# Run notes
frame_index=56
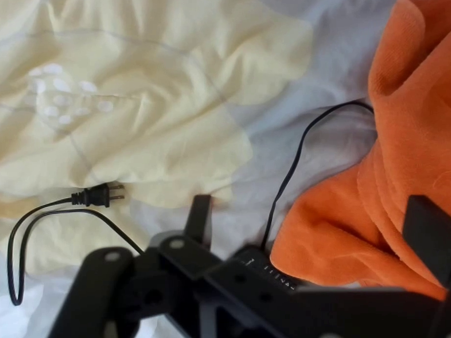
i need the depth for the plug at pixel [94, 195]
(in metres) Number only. 0.374
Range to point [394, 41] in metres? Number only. 0.282
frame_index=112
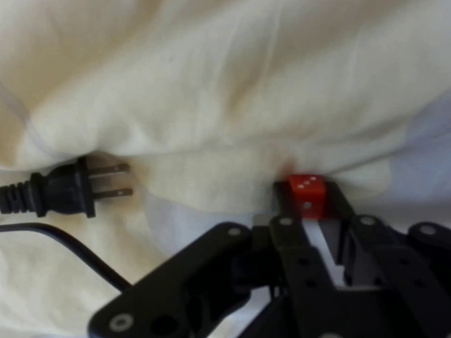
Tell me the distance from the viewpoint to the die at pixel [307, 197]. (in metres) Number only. 0.150
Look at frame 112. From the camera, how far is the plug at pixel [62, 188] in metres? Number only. 0.153
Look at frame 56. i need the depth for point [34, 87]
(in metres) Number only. 0.320
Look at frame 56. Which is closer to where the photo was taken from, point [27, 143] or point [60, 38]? point [60, 38]
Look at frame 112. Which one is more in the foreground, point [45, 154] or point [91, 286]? point [45, 154]
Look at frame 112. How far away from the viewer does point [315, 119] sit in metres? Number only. 0.126
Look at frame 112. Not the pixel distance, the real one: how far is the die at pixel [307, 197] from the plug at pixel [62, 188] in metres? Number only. 0.103
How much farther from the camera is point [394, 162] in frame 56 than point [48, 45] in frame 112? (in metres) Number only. 0.168
